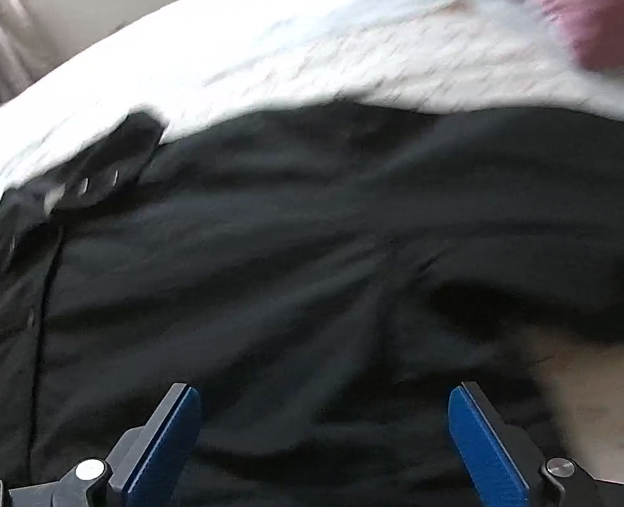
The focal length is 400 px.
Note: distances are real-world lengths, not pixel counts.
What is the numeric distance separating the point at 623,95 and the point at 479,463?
1.293 ft

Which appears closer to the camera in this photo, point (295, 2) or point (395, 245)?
point (395, 245)

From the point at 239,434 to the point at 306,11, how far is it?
66.1 centimetres

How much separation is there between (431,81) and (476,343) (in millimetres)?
284

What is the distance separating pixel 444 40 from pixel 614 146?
0.921 feet

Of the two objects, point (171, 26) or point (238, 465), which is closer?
point (238, 465)

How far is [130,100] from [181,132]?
0.214m

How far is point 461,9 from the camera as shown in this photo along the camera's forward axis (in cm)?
47.2

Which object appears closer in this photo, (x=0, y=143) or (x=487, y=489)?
(x=487, y=489)

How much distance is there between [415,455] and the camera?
0.148 meters

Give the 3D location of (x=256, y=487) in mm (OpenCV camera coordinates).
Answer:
(-26, 106, 159)

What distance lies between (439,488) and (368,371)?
0.063 meters

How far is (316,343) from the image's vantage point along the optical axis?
19.1cm

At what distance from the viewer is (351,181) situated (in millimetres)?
248

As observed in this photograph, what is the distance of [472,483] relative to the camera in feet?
0.434

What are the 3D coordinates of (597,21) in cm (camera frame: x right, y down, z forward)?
(30.1, -25.6, 29.1)

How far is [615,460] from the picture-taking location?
0.129 m

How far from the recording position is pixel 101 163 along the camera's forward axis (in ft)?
1.189

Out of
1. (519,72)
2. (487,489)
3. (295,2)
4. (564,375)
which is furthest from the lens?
(295,2)

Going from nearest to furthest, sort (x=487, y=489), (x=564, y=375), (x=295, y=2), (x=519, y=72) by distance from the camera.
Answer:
(x=487, y=489), (x=564, y=375), (x=519, y=72), (x=295, y=2)

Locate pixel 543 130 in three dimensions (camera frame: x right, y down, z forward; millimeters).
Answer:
(152, -84, 224)

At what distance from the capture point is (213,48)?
59.2 cm

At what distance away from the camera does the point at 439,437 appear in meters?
0.150
